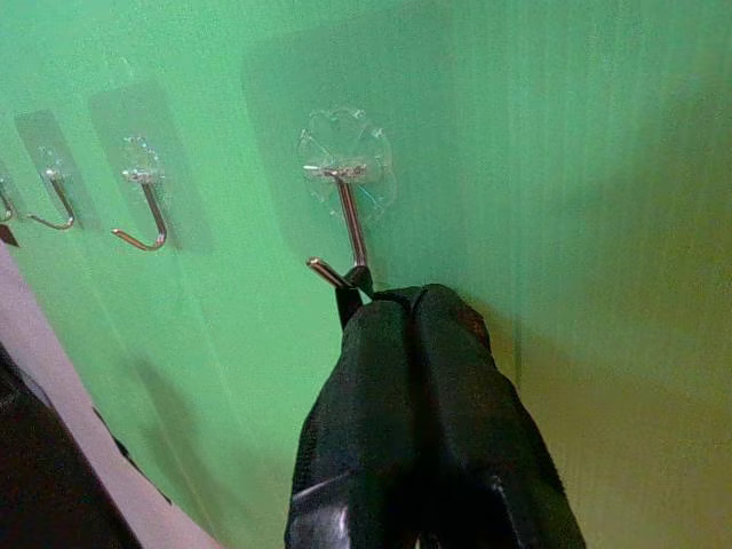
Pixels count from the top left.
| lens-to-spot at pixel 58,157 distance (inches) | 8 |
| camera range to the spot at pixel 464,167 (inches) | 3 |
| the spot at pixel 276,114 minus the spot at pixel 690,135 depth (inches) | 2 |
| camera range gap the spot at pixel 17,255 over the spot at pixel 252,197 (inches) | 9 |
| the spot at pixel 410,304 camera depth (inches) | 4 |
